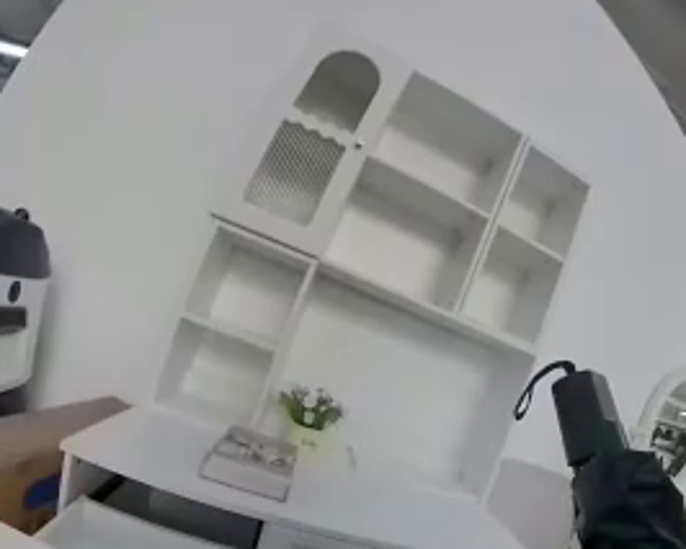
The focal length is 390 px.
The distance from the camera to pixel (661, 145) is one hundred fifty-five centimetres.
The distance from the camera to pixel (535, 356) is one hundred eight centimetres.
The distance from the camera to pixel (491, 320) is one hundred thirty-four centimetres.
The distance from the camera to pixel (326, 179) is one hundred fourteen centimetres.
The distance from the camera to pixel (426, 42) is one hundred forty-five centimetres.
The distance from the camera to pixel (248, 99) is one hundred forty centimetres.
